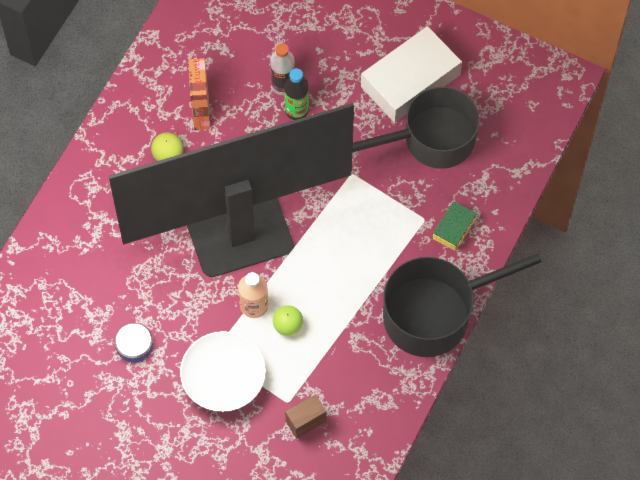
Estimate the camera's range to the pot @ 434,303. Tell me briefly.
It's 4.5 m away.
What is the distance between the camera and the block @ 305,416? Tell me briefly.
Its depth is about 4.4 m.
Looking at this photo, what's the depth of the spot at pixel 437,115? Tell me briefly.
That's 4.7 m.
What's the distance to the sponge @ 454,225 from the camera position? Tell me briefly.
4.6 m.
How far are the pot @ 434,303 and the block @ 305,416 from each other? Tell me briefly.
roughly 0.4 m
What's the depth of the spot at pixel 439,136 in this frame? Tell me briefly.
It's 4.7 m away.
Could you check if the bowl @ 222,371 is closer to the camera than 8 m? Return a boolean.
true
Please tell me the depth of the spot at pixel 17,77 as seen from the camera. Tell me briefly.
I'd estimate 5.9 m.
